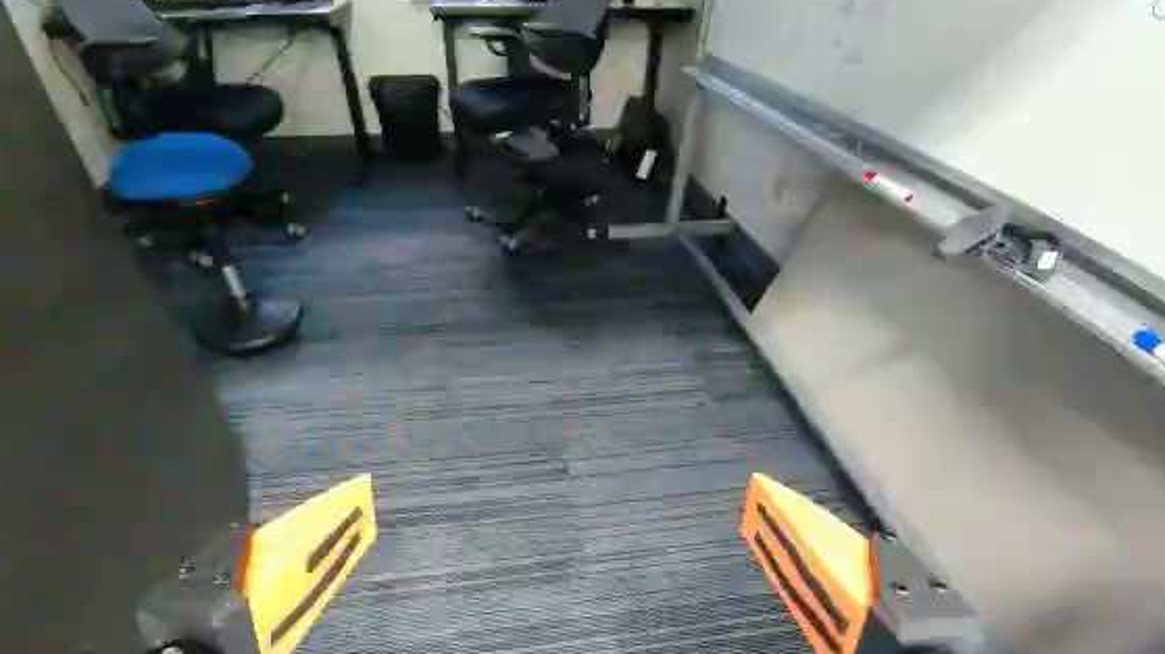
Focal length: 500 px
To set a cup down as far from the whiteboard at [990, 11] as possible, which side of the image should it go on, right or left?
left
Would the dark bin at [407, 101] mostly fit inside a crop of the image's left half?
yes
In an upside-down mirrored copy of this picture, flipped only top to bottom, which half holds the dark bin at [407, 101]: right or left?
left
